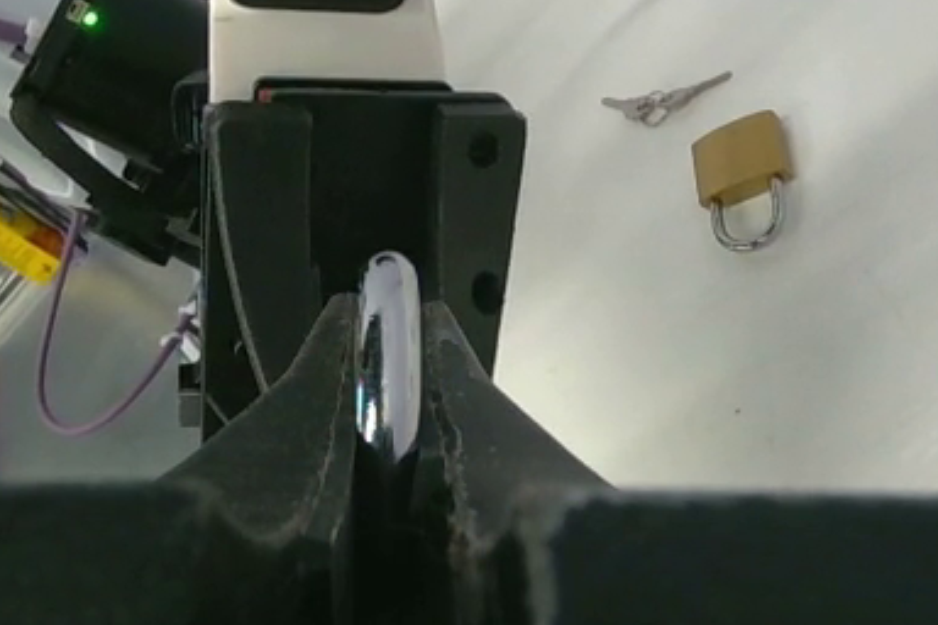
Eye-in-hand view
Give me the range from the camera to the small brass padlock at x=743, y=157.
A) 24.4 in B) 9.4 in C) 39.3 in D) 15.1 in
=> D
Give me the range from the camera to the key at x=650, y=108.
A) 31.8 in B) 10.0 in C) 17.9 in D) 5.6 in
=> C
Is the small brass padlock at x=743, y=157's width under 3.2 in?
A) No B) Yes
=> B
